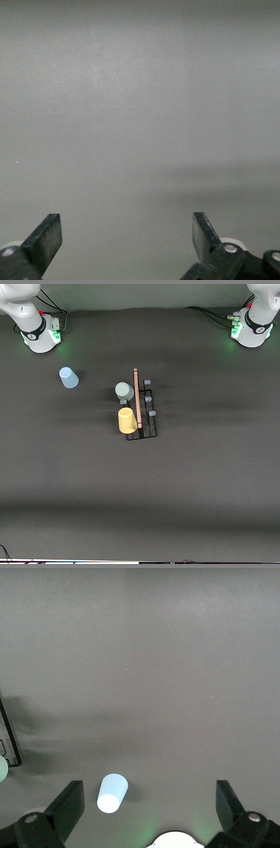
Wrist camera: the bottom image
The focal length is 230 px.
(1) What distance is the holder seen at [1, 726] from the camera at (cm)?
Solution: Around 60.1 cm.
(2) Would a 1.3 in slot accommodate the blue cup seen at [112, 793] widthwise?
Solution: No
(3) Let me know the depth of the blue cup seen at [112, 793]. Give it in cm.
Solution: 57.0 cm, roughly.
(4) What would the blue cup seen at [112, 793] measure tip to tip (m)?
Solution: Around 0.106 m, longest side.
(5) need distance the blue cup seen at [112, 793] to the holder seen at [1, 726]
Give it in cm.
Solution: About 35.1 cm apart.
